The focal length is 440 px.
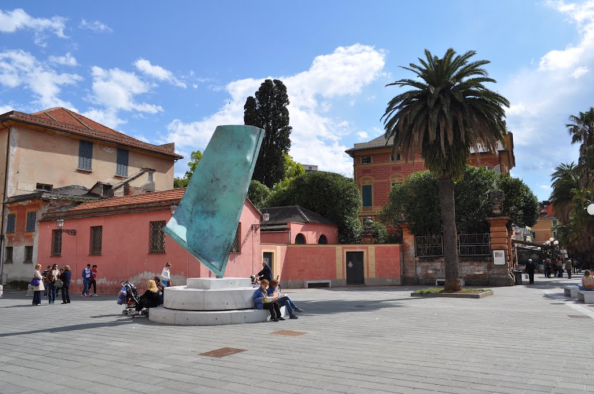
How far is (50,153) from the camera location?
30031 millimetres

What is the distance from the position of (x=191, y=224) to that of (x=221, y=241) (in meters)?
0.91

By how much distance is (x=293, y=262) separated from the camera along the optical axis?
2684 cm

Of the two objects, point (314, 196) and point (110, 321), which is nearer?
point (110, 321)

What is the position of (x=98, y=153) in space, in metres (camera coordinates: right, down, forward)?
(-14.85, -3.27, 33.22)

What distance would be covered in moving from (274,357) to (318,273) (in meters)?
20.6

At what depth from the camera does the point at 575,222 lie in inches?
1401

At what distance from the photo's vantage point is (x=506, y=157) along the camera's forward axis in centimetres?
4853

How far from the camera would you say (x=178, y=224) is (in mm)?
11531

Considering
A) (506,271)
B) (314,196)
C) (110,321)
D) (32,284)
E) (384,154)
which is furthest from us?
(384,154)

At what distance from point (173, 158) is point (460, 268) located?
85.2 feet

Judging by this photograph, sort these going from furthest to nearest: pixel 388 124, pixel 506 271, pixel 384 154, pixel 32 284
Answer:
pixel 384 154 → pixel 506 271 → pixel 388 124 → pixel 32 284

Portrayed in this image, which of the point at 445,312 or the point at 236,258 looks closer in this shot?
the point at 445,312

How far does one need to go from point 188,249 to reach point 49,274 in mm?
9261

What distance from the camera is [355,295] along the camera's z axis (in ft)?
65.7

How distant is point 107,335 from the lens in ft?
29.5

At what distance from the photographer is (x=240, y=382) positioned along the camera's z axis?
212 inches

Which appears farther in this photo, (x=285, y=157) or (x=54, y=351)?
(x=285, y=157)

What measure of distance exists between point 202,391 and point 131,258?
1692 centimetres

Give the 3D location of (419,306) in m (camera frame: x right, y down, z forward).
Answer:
(3.95, 3.55, 14.37)

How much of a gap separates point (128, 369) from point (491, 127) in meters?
16.9

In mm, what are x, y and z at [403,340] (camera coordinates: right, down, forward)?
(1931, 2604, 8062)

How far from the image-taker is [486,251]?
2425 centimetres
